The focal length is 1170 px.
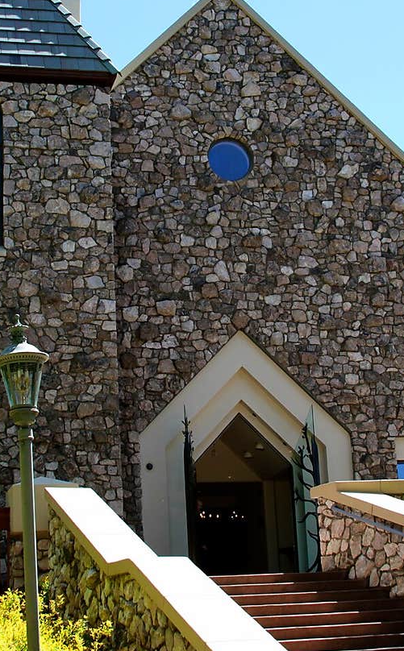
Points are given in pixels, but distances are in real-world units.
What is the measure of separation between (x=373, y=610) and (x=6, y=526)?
145 inches

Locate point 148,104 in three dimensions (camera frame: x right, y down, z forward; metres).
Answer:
(-0.75, -3.10, 16.24)

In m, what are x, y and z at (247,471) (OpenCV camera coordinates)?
(0.78, 2.48, 20.06)

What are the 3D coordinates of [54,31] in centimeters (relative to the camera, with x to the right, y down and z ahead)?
(-196, -389, 1529)

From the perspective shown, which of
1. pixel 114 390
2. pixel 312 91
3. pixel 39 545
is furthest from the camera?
pixel 312 91

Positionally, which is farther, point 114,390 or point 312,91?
point 312,91

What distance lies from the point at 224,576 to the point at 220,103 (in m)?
7.85

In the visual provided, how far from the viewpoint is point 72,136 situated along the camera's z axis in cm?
1493

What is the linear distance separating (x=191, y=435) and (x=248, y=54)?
5634 millimetres

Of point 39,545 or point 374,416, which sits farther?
point 374,416

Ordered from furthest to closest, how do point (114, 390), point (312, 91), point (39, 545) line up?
point (312, 91)
point (114, 390)
point (39, 545)

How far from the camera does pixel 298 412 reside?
52.4 feet

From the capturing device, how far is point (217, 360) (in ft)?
51.5

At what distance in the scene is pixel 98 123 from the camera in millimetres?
15042

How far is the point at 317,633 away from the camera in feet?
30.9

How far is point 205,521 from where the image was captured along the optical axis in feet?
69.7

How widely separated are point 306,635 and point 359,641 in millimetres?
416

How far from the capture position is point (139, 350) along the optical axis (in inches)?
610

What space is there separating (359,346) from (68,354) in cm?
430

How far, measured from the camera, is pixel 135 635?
8.55m

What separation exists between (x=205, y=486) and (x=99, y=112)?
27.2 ft

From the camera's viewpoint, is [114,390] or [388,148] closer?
[114,390]

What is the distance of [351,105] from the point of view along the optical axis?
17.0 metres
